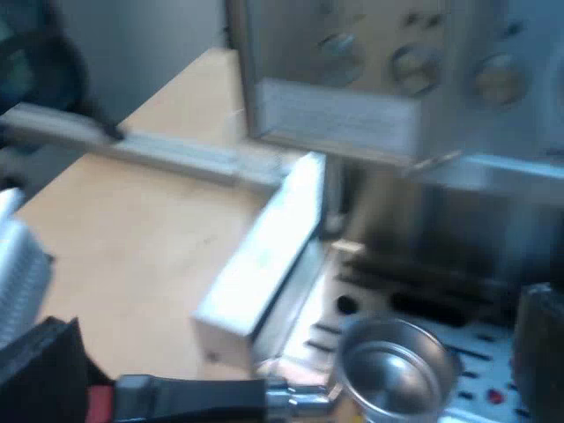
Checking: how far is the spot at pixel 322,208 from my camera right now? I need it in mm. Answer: 428 mm.
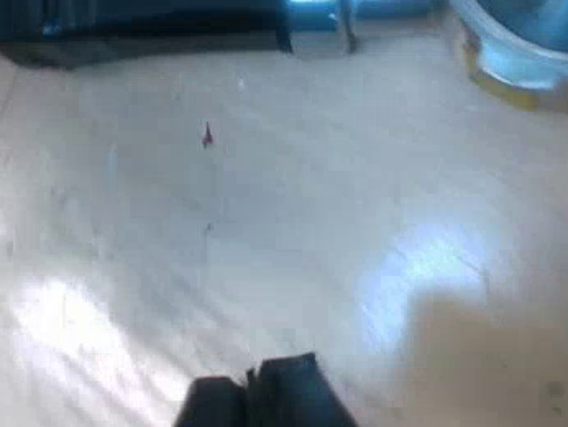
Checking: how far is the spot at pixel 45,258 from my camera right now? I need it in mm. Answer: 247 mm.
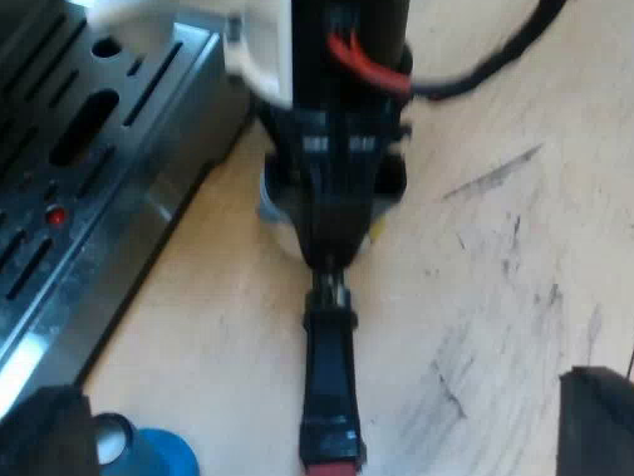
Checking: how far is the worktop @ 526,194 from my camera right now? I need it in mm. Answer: 423 mm.
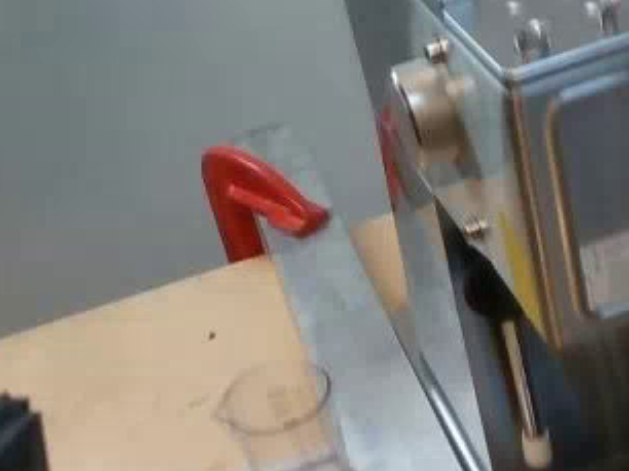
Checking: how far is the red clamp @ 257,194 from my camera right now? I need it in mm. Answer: 820 mm.
